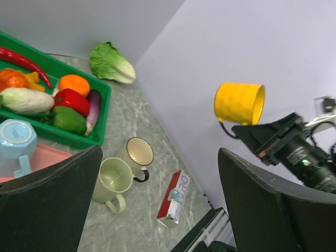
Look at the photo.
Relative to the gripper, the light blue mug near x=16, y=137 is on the left.
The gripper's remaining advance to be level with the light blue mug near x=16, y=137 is 131 mm.
